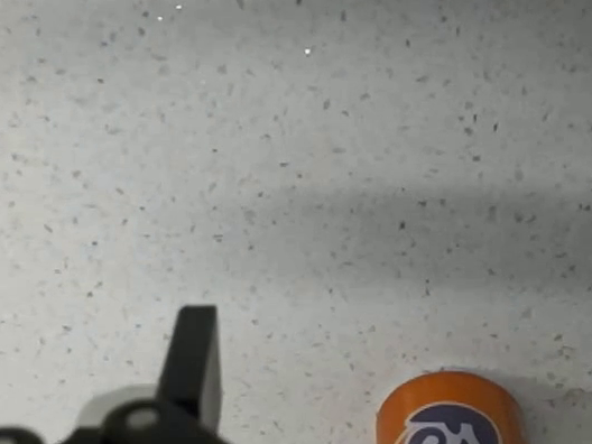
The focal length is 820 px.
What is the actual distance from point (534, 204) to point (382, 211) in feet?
0.165

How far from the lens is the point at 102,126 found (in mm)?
273

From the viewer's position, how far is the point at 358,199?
27.9 cm

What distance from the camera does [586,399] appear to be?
0.314 meters

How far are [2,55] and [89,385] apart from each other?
0.138 m

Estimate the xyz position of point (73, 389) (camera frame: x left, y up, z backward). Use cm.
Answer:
(9.1, -6.9, -33.3)

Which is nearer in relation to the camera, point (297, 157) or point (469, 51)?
point (469, 51)

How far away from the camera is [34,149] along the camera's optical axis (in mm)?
279

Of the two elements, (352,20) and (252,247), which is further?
(252,247)

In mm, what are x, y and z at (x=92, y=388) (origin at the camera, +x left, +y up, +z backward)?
(83, -68, -332)

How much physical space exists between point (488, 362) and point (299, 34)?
0.143 metres

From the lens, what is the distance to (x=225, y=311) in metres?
0.307

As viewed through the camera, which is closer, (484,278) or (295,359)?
(484,278)

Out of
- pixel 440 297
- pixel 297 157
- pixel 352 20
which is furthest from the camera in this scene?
pixel 440 297

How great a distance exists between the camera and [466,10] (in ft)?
0.805

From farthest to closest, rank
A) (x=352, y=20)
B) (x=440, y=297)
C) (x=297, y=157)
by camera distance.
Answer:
(x=440, y=297), (x=297, y=157), (x=352, y=20)

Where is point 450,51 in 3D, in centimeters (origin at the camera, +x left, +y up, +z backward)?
(-4.7, 5.2, -25.2)

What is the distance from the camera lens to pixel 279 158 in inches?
10.78

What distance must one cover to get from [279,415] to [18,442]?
23.1 centimetres

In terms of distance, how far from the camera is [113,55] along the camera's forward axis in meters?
0.260

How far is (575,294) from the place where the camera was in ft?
0.956

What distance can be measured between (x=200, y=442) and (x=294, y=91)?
0.561ft
